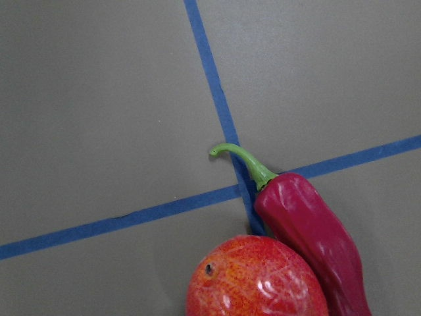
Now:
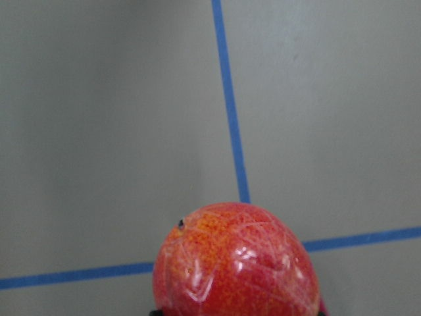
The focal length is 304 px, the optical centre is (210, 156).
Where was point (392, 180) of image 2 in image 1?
[397, 81]
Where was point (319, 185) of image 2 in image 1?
[315, 98]
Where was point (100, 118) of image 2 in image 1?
[34, 51]
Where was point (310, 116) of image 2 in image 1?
[293, 20]
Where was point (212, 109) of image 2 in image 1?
[174, 24]
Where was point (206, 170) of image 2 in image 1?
[177, 97]
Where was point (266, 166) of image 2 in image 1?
[249, 84]
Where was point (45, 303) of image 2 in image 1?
out of view
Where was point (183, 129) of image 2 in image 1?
[141, 52]
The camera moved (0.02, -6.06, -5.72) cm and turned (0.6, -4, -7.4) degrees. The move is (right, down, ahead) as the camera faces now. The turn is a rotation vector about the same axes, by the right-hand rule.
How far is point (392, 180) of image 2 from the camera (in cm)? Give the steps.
Same point in image 1: (397, 81)
Lens distortion: small
Without the rotation = (397, 81) rotated by (-0.6, 4, 7.4) degrees = (436, 108)
Disparity in y = 108 - 180 = -72 px
Pixels from centre = 108 - 156 = -48 px
Depth = (focal length × move down - pixels from centre × move ahead) / disparity = (304 × (-6.06) - (-48) × (-5.72)) / (-72) = (-1842.24 - 274.56) / (-72) = -2116.8 / (-72) = 29.4 cm
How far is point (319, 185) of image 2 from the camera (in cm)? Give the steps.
Same point in image 1: (315, 98)
Lens distortion: small
Without the rotation = (315, 98) rotated by (-0.6, 4, 7.4) degrees = (346, 115)
Disparity in y = 115 - 185 = -70 px
Pixels from centre = 115 - 156 = -41 px
Depth = (focal length × move down - pixels from centre × move ahead) / disparity = (304 × (-6.06) - (-41) × (-5.72)) / (-70) = (-1842.24 - 234.52) / (-70) = -2076.76 / (-70) = 29.7 cm
